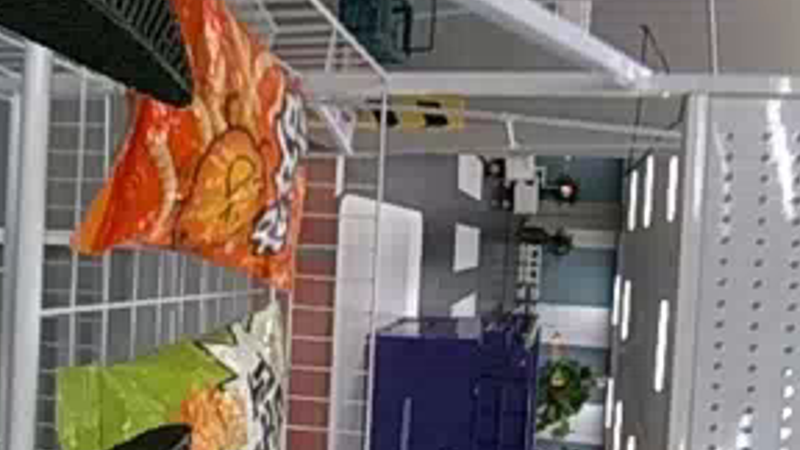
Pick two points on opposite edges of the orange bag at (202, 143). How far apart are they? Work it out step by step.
Physical size ≈ 13.9 cm
Edge pixels: (184, 248), (227, 5)
Apparent size = sqrt((227 - 184)^2 + (248 - 5)^2) = 247 px
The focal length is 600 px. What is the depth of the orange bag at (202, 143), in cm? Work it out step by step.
Depth = focal length * physical size / apparent size = 600 * 13.9 / 247 = 33.8 cm
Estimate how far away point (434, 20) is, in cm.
207.1
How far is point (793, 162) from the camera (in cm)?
44.7
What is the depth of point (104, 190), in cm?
28.3
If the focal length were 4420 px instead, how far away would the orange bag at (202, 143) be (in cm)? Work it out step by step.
Depth = focal length * physical size / apparent size = 4420 * 13.9 / 247 = 248.7 cm
